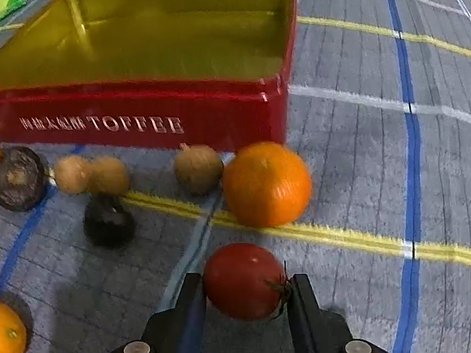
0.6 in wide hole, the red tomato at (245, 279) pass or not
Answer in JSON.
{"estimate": false}
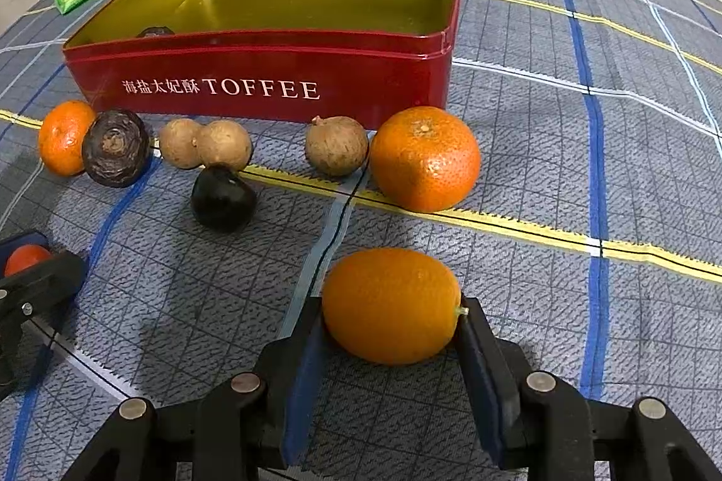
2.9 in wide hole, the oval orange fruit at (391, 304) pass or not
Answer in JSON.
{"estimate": true}
